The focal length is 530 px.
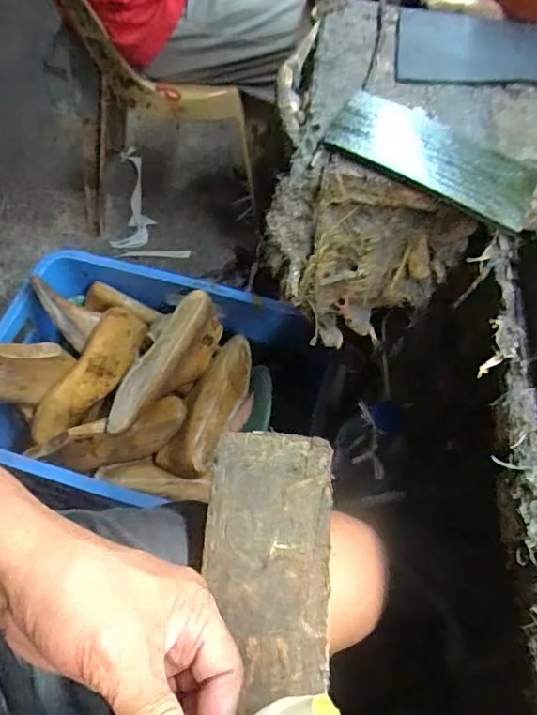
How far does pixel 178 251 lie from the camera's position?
3.992ft

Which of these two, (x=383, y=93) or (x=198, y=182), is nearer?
(x=383, y=93)

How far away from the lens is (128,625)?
233mm

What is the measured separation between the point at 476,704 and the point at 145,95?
3.449 ft

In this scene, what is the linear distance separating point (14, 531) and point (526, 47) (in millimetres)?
527

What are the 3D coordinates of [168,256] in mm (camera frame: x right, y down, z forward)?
(-227, -229, 1209)

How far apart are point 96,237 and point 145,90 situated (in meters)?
0.41

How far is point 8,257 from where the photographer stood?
3.913 ft

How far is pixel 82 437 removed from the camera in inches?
28.76

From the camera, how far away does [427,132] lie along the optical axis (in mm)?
378

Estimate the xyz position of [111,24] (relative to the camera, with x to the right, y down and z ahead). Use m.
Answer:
(-0.226, -0.479, 0.771)

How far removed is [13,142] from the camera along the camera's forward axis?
137.3cm

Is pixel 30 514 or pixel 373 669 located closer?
pixel 30 514

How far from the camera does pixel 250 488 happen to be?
15.35 inches

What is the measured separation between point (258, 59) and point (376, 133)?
1.762 feet

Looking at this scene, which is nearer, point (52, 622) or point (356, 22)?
point (52, 622)

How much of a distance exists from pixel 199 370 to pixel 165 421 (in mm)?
101

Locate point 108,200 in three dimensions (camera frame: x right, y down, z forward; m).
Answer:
(-0.368, -0.361, 1.227)

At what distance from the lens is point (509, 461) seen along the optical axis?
1.034ft

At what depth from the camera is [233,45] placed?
2.554ft

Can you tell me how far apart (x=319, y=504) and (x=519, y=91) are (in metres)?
0.37

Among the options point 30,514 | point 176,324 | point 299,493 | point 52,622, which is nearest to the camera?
point 52,622

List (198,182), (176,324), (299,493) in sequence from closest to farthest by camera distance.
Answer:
(299,493), (176,324), (198,182)
